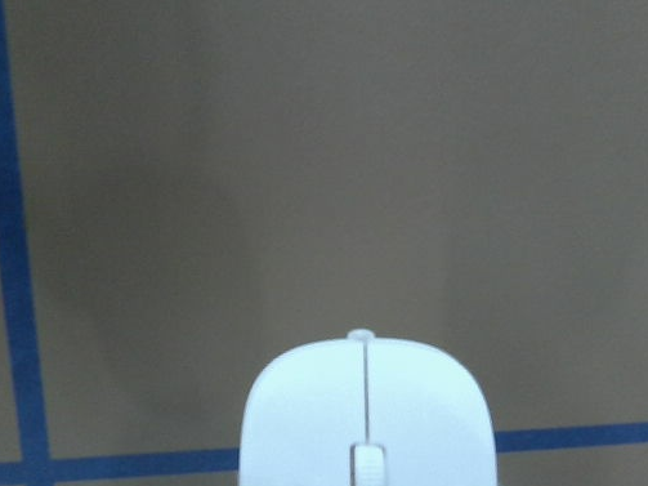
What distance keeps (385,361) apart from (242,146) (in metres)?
0.11

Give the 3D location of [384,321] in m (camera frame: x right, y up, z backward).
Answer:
(0.024, -0.031, -0.234)

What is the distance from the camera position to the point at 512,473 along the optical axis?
257 mm

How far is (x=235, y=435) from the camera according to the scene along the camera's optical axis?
236 mm

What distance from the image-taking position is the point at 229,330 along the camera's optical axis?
0.23 metres

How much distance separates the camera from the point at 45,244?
0.693 feet

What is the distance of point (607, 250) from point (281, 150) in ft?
0.45

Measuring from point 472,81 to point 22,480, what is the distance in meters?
0.23

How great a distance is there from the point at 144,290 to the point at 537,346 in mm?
158

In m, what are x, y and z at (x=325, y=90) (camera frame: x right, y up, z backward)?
(0.000, 0.053, -0.212)

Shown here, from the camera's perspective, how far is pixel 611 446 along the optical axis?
0.26 meters

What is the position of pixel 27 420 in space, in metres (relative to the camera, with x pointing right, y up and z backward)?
(-0.112, -0.067, -0.224)

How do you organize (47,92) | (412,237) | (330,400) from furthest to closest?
(412,237)
(47,92)
(330,400)

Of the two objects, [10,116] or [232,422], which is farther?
[232,422]

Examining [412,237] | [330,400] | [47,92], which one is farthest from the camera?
[412,237]

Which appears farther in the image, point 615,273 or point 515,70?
point 615,273

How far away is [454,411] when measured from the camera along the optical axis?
134 millimetres

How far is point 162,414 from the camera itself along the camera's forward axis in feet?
0.75

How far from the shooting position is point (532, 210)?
0.759 ft

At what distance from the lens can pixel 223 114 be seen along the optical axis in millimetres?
209

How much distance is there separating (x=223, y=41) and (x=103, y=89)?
0.142 feet

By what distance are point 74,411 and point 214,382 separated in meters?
0.05

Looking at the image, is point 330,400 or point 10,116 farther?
point 10,116
